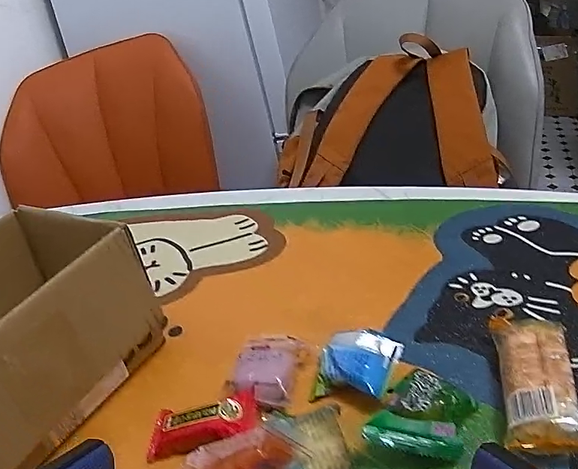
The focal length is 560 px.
Question: Estimate the distance from the camera to the surface at (526, 127). Reply in plain English.
Answer: Roughly 75.1 cm from the viewpoint.

Question: What distance is there between the surface at (254, 30) and the surface at (64, 407)? Reply in plain English.
Answer: My estimate is 98.7 cm.

Question: is the surface at (64, 407) further away than 68 cm from cam
Reply YES or NO.
Answer: NO

Question: Measure the straight-line distance from the surface at (31, 309) to the surface at (356, 242). Reply in plain English.
Answer: Roughly 27.7 cm.

